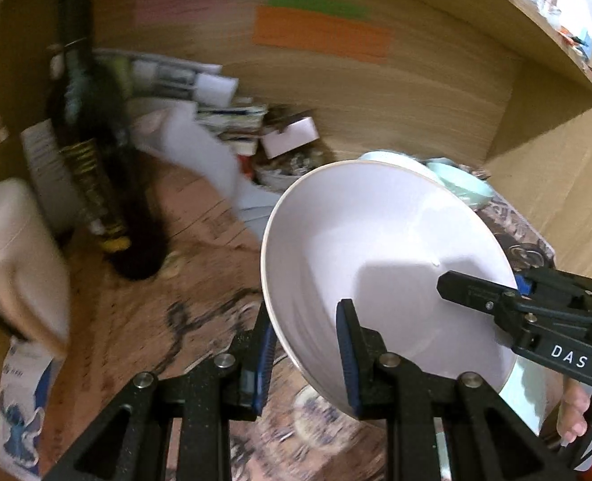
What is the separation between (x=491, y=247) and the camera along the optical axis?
5.98 inches

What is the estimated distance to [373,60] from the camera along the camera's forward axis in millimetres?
348

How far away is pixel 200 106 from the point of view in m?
0.26

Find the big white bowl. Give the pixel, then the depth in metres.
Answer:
(380, 271), 0.177 metres

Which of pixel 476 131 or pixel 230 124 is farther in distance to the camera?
pixel 476 131

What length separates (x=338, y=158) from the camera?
46.8cm

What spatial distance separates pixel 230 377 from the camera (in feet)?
0.24

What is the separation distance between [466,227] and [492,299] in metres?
0.06

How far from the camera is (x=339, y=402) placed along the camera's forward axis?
0.09m

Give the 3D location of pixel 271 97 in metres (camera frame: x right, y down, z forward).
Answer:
(-0.039, -0.215, 0.374)

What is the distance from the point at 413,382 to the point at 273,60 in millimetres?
407

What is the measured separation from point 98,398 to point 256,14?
47.2cm

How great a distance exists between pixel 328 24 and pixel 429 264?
35.2cm

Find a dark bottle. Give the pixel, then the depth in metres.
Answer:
(85, 137), 0.147 metres

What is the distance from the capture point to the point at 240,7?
0.869 feet

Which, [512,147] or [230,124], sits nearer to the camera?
[230,124]

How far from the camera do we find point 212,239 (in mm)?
284

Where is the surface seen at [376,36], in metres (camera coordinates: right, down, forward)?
(0.119, -0.311, 0.319)

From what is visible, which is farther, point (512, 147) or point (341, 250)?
point (512, 147)
